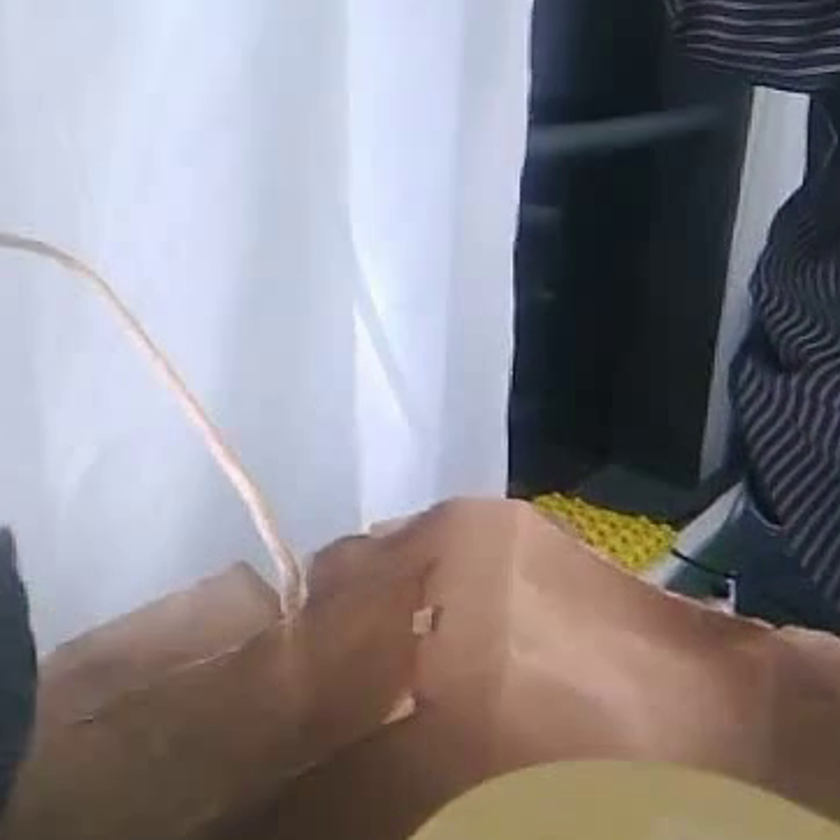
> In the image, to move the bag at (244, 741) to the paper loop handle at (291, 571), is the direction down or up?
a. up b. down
a
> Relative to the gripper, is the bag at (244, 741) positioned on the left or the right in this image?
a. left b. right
a
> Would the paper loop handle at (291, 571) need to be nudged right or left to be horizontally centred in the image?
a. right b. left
a
